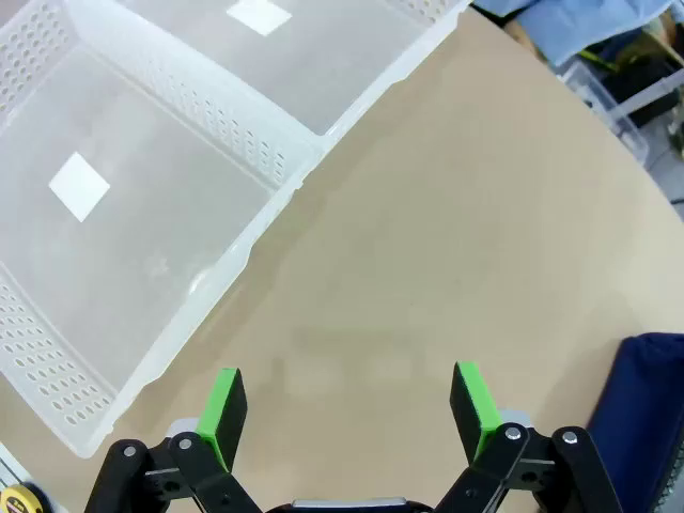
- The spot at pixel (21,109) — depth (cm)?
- Approximately 23.9 centimetres.
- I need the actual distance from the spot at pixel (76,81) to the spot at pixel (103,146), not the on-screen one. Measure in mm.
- 81 millimetres or so.
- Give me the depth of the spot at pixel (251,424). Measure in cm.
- Depth: 24.3 centimetres.
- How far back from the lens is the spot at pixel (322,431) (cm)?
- I'd estimate 24.9 centimetres.
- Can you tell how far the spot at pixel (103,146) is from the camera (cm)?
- Its depth is about 25.0 centimetres.
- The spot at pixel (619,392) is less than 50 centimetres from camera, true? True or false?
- true
